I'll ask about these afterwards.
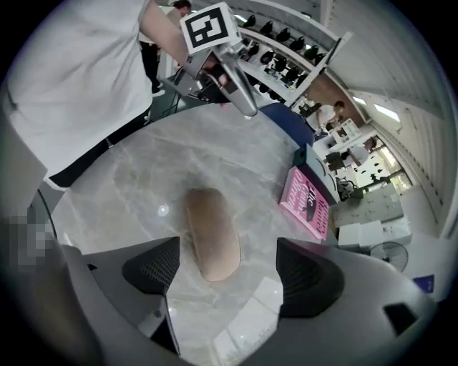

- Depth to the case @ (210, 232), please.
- about 166 mm
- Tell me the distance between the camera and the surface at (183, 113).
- about 297 mm
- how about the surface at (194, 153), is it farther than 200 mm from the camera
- yes
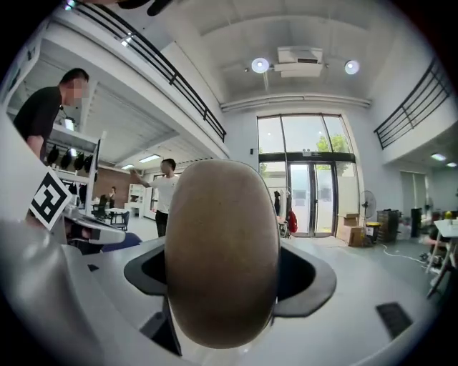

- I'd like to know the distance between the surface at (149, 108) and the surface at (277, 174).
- about 3609 mm
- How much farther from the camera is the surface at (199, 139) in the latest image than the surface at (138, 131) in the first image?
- 2017 mm
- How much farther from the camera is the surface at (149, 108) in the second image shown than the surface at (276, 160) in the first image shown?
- 838 mm
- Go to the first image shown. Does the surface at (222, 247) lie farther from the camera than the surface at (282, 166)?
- no
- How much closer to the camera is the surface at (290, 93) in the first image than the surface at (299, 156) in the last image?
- 2310 mm
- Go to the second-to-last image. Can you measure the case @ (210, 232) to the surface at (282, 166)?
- about 336 mm
